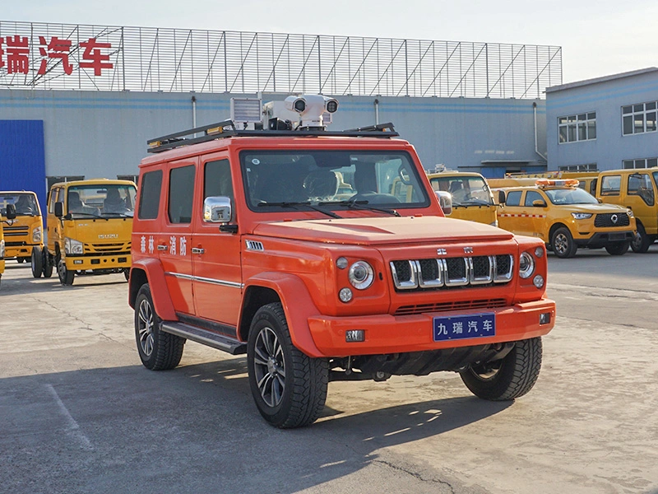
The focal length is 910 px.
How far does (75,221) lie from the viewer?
18.1m

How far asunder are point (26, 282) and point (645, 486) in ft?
57.1

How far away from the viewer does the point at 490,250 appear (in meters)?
6.05

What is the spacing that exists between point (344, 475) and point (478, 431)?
129cm

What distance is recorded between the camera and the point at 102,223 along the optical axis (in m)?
18.2

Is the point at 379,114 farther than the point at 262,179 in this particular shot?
Yes

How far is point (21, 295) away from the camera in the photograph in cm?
1691

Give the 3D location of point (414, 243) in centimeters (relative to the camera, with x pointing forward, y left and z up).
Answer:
(591, -55, 2)

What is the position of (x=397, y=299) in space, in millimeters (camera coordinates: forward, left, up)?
(5754, -436, -332)

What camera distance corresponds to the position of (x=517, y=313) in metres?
6.04

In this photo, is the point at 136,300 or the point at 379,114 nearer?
the point at 136,300

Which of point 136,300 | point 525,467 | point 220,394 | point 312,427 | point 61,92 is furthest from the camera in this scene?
point 61,92

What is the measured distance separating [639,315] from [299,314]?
6.77 meters

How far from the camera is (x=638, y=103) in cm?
4312

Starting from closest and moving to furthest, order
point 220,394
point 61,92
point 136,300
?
point 220,394, point 136,300, point 61,92

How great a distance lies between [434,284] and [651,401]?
6.86ft

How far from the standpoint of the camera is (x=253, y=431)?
20.2ft

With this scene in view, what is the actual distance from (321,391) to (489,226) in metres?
1.77

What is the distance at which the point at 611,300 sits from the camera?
512 inches

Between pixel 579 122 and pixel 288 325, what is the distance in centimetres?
4400

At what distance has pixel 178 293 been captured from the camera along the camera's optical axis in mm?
8305

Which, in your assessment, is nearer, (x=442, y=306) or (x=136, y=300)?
(x=442, y=306)

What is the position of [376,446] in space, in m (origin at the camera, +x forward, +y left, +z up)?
(5.68, -0.30, -1.25)
